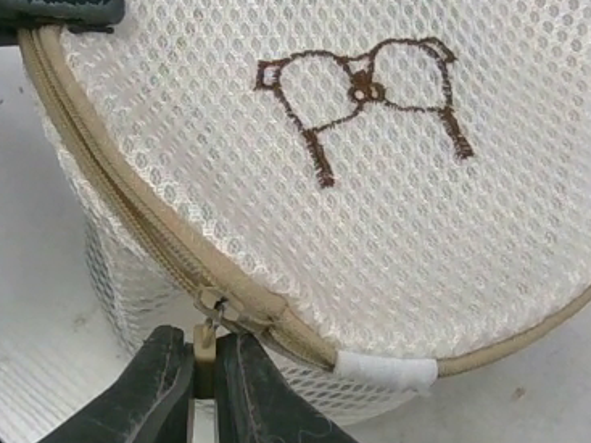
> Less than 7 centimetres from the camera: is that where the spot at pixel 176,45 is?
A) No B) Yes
A
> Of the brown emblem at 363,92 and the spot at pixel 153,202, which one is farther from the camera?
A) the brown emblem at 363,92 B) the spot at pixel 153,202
A
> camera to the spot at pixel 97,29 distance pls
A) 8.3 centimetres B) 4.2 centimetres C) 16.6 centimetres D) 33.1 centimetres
C
